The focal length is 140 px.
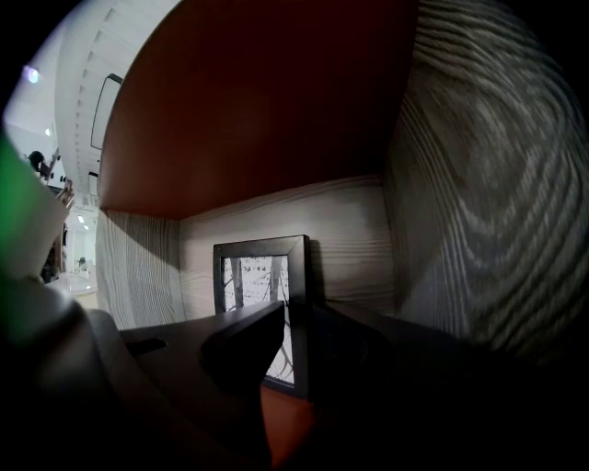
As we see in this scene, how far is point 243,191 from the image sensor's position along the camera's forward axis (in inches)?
5.01

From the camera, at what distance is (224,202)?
0.150 meters

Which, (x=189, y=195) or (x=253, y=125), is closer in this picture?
(x=253, y=125)

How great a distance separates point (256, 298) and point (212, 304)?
3.69 inches

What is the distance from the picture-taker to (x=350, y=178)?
11.0cm

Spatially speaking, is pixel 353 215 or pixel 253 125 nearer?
pixel 253 125

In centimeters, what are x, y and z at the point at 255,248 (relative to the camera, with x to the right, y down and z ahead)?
(-3.6, 1.2, 11.8)

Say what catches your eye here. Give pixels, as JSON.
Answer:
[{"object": "wood-grain divider", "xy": [479, 203]}]

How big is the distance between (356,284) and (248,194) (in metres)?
0.131

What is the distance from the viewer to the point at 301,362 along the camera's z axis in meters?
0.099

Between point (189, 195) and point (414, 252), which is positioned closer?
point (414, 252)

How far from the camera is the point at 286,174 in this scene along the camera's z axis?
0.104 metres

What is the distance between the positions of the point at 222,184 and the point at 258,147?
0.057 meters

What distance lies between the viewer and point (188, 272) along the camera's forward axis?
18.6 cm

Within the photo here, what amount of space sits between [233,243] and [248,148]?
0.086 meters

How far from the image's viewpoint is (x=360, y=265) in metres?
0.102

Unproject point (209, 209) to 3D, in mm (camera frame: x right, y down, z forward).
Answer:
(-115, -34, 165)

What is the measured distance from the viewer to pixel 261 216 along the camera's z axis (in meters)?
0.138
